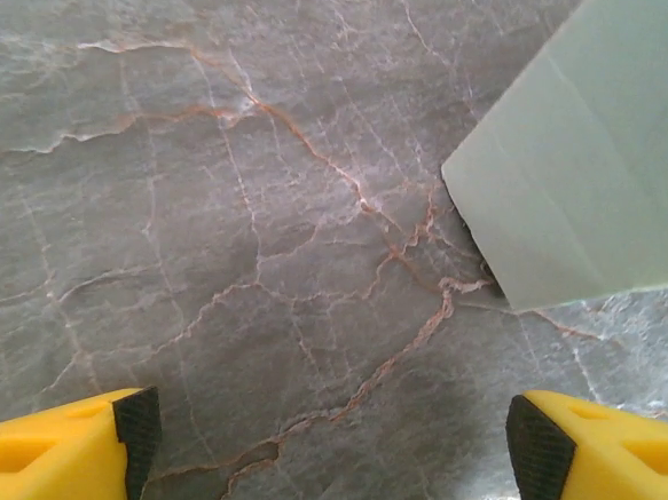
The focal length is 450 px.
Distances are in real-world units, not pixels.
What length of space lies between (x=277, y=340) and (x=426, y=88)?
0.073 m

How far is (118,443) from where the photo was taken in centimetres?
7.8

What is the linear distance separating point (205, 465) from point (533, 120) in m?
0.096

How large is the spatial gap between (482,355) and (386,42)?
0.083 m

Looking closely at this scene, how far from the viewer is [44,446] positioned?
70 mm

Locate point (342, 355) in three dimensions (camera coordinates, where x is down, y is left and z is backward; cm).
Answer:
(2.5, -0.2, -10.6)

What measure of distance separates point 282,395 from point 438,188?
0.063m

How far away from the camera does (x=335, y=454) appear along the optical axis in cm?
10.3

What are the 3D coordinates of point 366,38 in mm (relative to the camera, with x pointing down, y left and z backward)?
(-54, -8, -114)

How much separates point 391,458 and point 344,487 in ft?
0.042

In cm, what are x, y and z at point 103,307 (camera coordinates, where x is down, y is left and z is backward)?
(1.3, 5.0, -9.8)

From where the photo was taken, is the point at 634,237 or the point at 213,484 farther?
the point at 213,484

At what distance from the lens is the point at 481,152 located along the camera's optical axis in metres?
0.094

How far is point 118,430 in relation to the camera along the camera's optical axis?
78 mm

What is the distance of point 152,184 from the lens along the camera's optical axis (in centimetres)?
10.2

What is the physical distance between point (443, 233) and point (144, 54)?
0.084m

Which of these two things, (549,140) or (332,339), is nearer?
(549,140)

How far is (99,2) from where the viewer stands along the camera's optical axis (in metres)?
0.103

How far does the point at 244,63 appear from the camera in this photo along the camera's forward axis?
0.354 feet

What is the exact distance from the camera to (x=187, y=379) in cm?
9.9

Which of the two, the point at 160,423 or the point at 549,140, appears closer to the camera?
the point at 549,140
